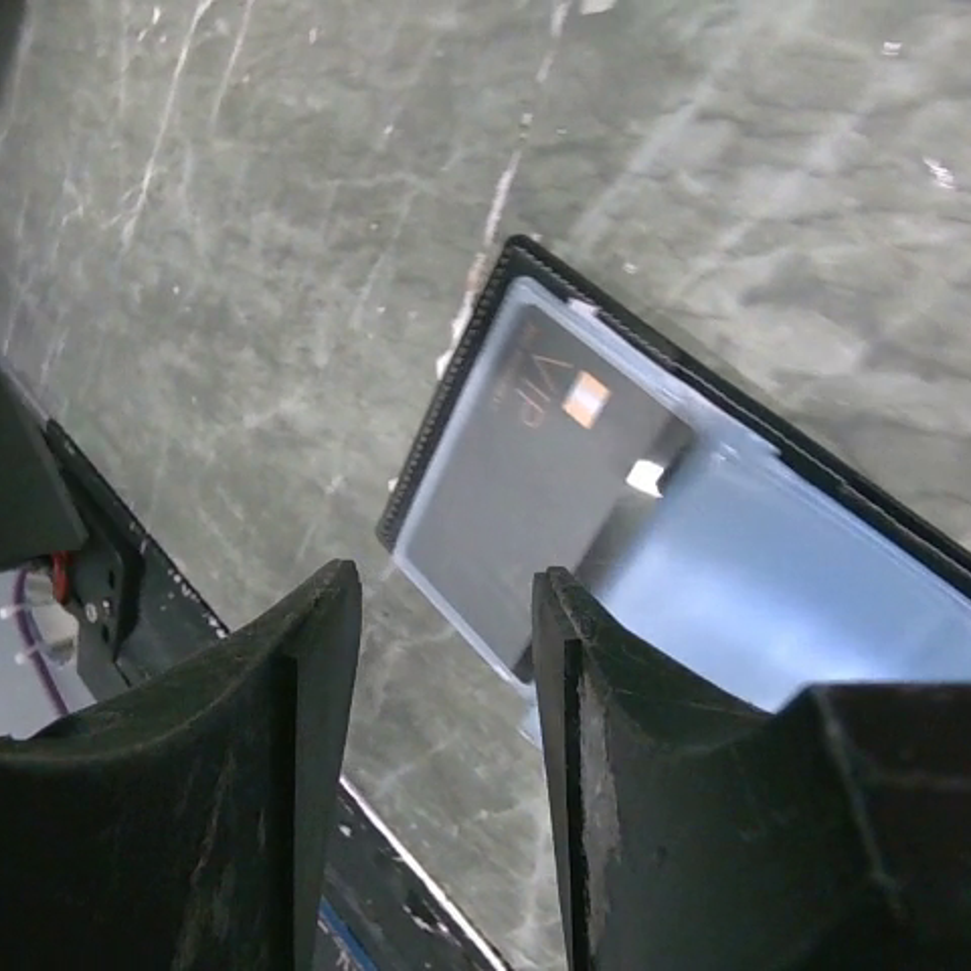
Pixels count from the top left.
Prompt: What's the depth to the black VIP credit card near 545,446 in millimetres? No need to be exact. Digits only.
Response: 201

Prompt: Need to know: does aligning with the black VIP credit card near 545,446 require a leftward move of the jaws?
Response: no

